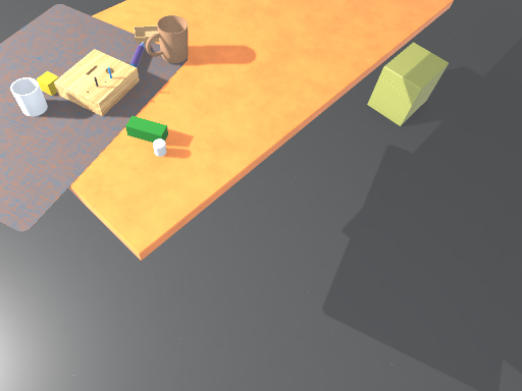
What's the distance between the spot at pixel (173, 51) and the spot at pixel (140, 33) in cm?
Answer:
15.1
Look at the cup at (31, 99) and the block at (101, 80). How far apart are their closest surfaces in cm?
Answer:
3.3
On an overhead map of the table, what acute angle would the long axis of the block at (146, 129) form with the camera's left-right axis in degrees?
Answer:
15
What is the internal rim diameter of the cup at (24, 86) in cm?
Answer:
4.8
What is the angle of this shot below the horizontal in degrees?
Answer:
56
